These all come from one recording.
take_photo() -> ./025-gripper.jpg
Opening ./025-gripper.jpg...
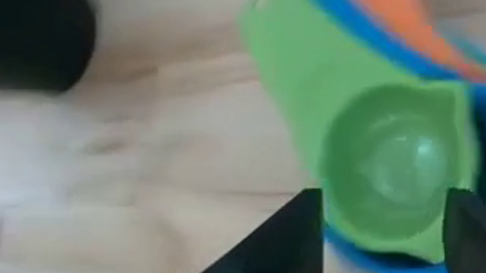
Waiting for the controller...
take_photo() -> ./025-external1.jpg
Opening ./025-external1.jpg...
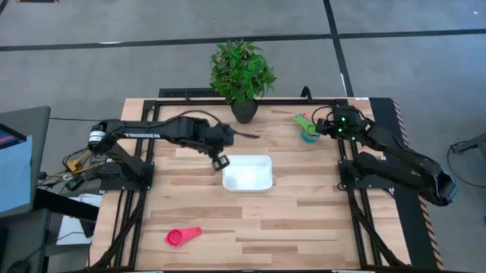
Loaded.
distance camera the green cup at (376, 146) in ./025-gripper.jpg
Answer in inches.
approximately 6.6 inches
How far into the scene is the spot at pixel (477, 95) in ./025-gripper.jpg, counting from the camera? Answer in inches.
approximately 5.7 inches
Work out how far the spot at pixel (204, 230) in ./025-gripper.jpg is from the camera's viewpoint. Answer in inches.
approximately 11.4 inches
